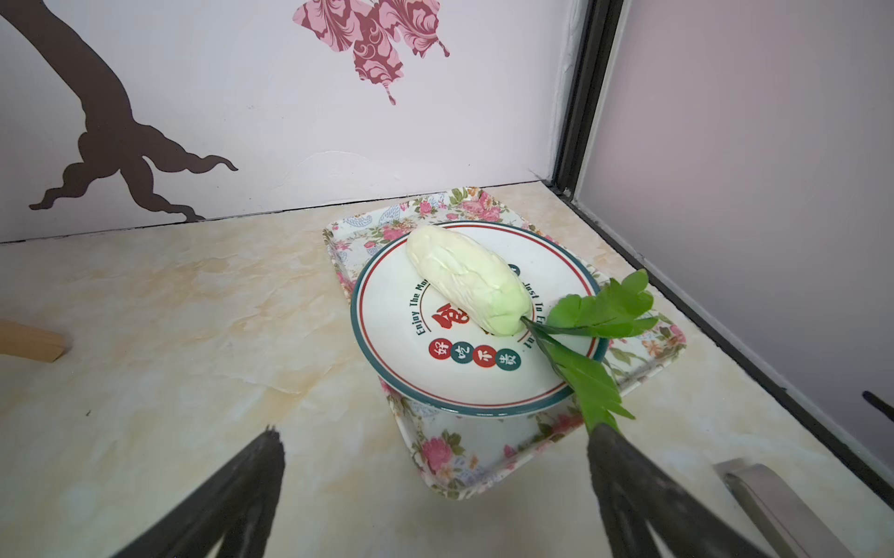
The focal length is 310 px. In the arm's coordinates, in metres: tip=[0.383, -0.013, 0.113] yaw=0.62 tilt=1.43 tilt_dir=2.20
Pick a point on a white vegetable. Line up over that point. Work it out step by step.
White vegetable: at (463, 270)
Spot straight below the gripper: below the image
Offset right in the image: about 0.018 m
Offset up in the image: about 0.157 m
Image right, in the arm's axes = (cos(yaw), sin(yaw)) = (cos(0.62), sin(0.62)) = (0.814, 0.581)
Image up, in the arm's axes = (-sin(yaw), cos(yaw)) = (-0.581, 0.814)
Move = offset right * image right + offset up * image up = 0.018 * (0.814, 0.581) + 0.157 * (-0.581, 0.814) = (-0.077, 0.138) m
Goal = tip + move = (0.383, -0.013) + (-0.077, 0.138) = (0.306, 0.125) m
Length of the move = sqrt((-0.077)^2 + 0.138^2) = 0.158 m
Lined up already (within 0.02 m)? 0.158 >= 0.02, so no
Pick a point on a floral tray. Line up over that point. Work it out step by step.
Floral tray: at (467, 452)
Spot straight below the gripper: below the image
Offset right in the image: about 0.014 m
Offset up in the image: about 0.047 m
Image right, in the arm's axes = (cos(yaw), sin(yaw)) = (cos(0.62), sin(0.62)) = (0.814, 0.581)
Image up, in the arm's axes = (-sin(yaw), cos(yaw)) = (-0.581, 0.814)
Move = offset right * image right + offset up * image up = 0.014 * (0.814, 0.581) + 0.047 * (-0.581, 0.814) = (-0.016, 0.046) m
Goal = tip + move = (0.383, -0.013) + (-0.016, 0.046) = (0.367, 0.033) m
Length of the move = sqrt((-0.016)^2 + 0.046^2) = 0.049 m
Lined up already (within 0.02 m)? 0.049 >= 0.02, so no
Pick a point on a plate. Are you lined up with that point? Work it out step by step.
Plate: at (470, 373)
Spot straight below the gripper: below the image
Offset right in the image: about 0.019 m
Offset up in the image: about 0.097 m
Image right, in the arm's axes = (cos(yaw), sin(yaw)) = (cos(0.62), sin(0.62)) = (0.814, 0.581)
Image up, in the arm's axes = (-sin(yaw), cos(yaw)) = (-0.581, 0.814)
Move = offset right * image right + offset up * image up = 0.019 * (0.814, 0.581) + 0.097 * (-0.581, 0.814) = (-0.041, 0.090) m
Goal = tip + move = (0.383, -0.013) + (-0.041, 0.090) = (0.342, 0.077) m
Length of the move = sqrt((-0.041)^2 + 0.090^2) = 0.099 m
Lined up (within 0.02 m)? 0.099 >= 0.02, so no
